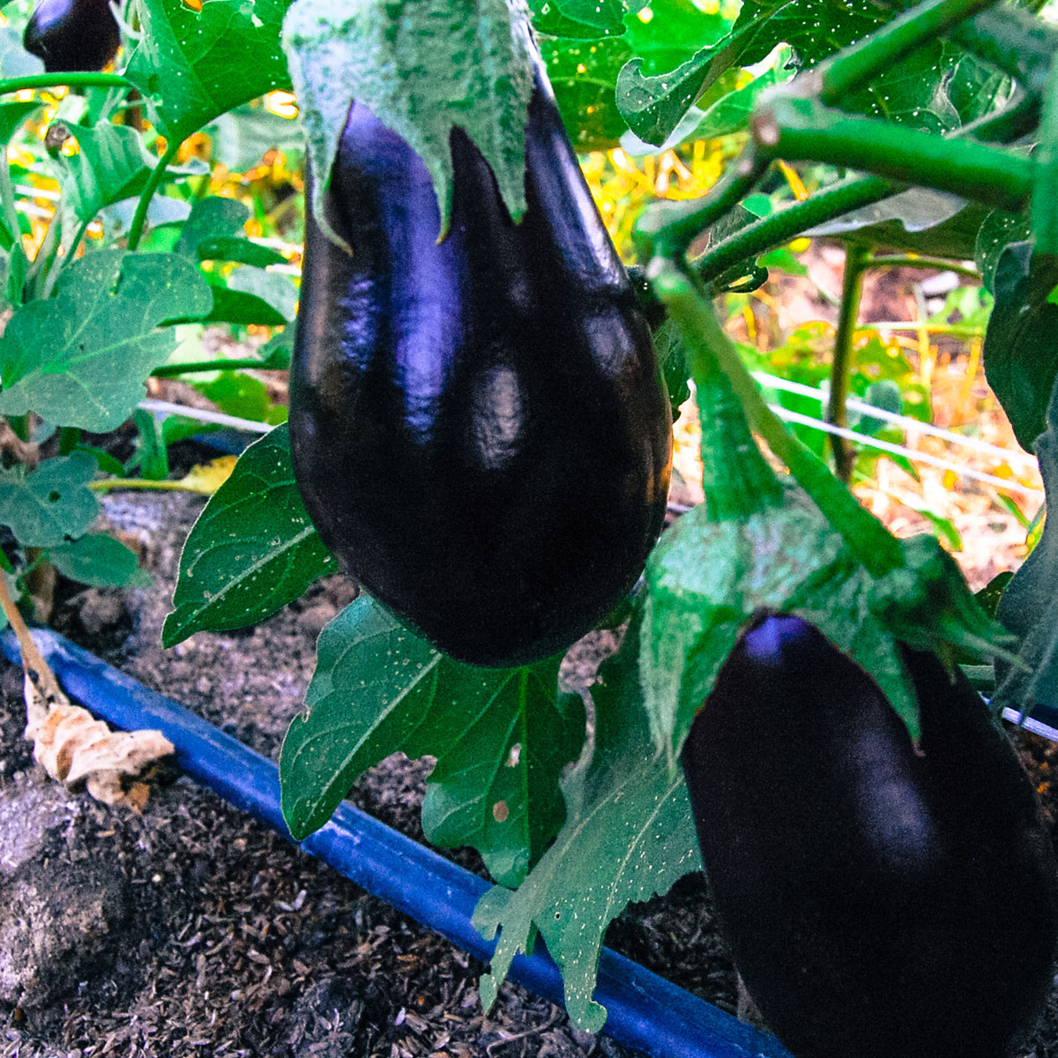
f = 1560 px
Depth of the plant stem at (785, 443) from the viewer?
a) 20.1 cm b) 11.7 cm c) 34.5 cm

c)

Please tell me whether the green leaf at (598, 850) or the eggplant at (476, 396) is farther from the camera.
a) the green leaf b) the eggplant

a)

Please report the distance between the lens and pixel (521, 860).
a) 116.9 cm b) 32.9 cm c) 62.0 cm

c)

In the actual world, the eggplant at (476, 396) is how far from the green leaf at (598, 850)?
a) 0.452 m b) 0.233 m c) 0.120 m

b)

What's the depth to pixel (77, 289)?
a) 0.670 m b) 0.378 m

a)

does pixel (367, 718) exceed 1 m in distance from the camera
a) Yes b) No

b)

